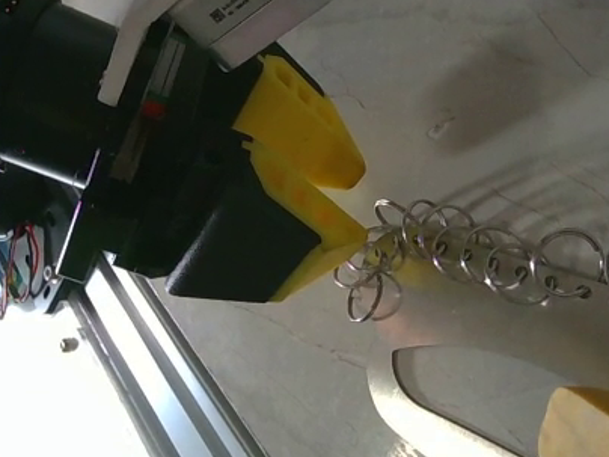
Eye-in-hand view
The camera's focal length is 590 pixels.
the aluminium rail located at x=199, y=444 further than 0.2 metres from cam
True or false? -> True
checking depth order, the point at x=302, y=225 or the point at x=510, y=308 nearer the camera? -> The point at x=302, y=225
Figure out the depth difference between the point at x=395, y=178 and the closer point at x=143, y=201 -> 0.074 metres
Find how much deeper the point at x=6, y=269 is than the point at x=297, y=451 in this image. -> 0.169 metres
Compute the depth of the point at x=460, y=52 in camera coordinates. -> 0.238 metres
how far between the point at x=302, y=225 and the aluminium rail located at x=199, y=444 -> 0.173 metres
